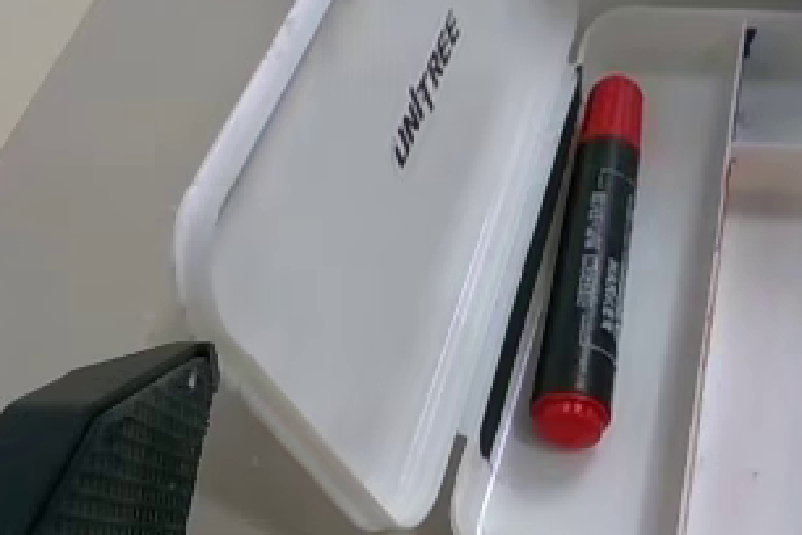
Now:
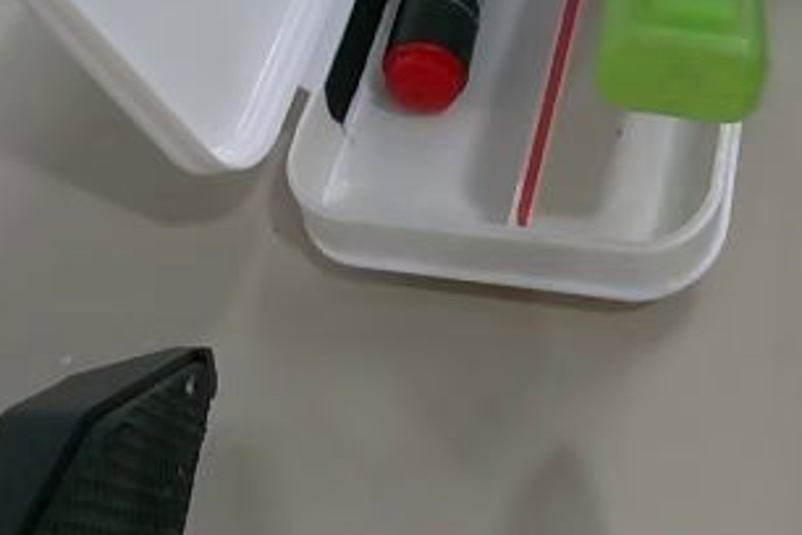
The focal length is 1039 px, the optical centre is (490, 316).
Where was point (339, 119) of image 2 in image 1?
[486, 455]
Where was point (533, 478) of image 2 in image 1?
out of view
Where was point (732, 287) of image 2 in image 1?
out of view
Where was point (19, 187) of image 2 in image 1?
hidden
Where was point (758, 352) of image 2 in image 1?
out of view
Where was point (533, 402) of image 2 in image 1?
out of view
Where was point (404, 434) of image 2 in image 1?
out of view
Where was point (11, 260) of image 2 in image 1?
out of view
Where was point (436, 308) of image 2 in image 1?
out of view
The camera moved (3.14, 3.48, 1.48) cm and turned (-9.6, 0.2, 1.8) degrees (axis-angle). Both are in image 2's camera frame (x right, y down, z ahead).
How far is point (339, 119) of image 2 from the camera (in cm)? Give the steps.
In image 1: (486, 455)
Lens distortion: small
Corrected for the turn = (486, 455) rotated by (9.6, -0.2, -1.8) degrees = (484, 280)
Disparity in y = 280 - 119 = 161 px
Pixels from centre = 280 - 316 = -36 px
Depth = (focal length * move down - pixels from centre * move ahead) / disparity = (1039 * 3.48 - (-36) * 1.48) / 161 = (3615.72 - (-53.28)) / 161 = 3669 / 161 = 22.8 cm
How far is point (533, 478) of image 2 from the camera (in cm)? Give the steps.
In image 1: out of view, so can't triangulate
Depth: about 18.4 cm
